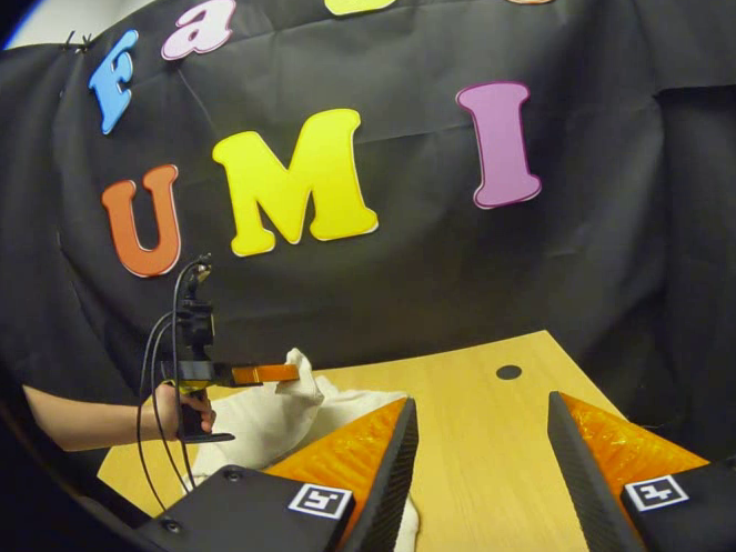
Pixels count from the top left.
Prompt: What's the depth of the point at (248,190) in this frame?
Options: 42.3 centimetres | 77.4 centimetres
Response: 77.4 centimetres

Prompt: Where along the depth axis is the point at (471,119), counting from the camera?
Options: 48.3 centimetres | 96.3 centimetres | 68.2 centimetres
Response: 68.2 centimetres

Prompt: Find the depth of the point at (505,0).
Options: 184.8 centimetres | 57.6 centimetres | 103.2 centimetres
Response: 57.6 centimetres

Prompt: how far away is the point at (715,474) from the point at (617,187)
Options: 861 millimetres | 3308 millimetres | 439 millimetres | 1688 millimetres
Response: 861 millimetres

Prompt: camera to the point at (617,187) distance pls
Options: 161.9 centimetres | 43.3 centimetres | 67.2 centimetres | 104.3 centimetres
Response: 67.2 centimetres

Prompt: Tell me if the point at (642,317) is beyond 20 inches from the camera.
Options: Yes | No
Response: Yes

